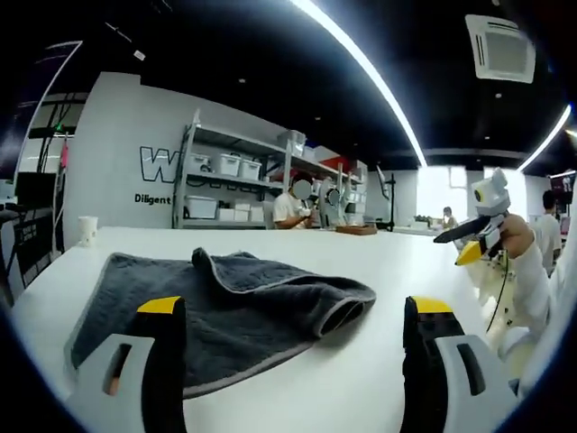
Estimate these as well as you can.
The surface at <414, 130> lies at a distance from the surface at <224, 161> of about 401 centimeters.
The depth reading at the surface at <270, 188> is 334 centimeters.
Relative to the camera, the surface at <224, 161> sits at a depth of 214 centimeters.
